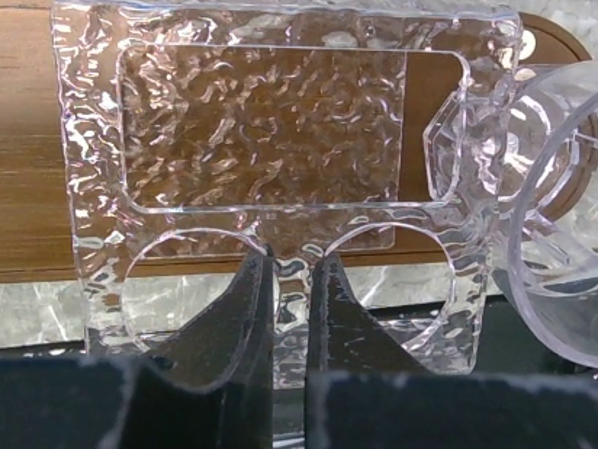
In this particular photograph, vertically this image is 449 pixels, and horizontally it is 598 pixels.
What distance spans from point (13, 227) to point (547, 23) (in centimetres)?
21.1

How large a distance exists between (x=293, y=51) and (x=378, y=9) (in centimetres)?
2.1

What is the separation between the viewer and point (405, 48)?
0.13 m

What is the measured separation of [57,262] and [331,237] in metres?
0.12

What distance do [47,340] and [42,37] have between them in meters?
0.13

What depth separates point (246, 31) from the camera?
12.3cm

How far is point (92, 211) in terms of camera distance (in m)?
0.13

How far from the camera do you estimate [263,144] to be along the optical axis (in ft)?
0.44

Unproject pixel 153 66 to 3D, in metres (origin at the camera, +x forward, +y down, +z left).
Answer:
(0.125, -0.035, 0.032)

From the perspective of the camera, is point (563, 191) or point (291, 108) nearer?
point (291, 108)

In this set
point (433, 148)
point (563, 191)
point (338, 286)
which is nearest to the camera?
point (338, 286)

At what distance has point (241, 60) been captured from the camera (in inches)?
4.97

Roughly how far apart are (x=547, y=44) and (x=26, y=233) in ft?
0.68

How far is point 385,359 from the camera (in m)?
0.08

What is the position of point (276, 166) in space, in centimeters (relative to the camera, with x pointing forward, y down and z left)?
(13.6, -1.4, 0.5)

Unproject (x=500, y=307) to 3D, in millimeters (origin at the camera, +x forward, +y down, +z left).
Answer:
(282, 41, -101)

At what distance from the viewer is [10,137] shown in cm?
19.5

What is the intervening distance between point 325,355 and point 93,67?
82mm

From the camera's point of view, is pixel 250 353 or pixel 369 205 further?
pixel 369 205

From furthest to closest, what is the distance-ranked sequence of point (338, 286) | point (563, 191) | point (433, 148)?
point (563, 191) → point (433, 148) → point (338, 286)

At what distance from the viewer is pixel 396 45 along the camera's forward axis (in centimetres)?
12.6

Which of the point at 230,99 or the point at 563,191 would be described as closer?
the point at 230,99

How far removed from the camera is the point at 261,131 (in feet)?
0.44
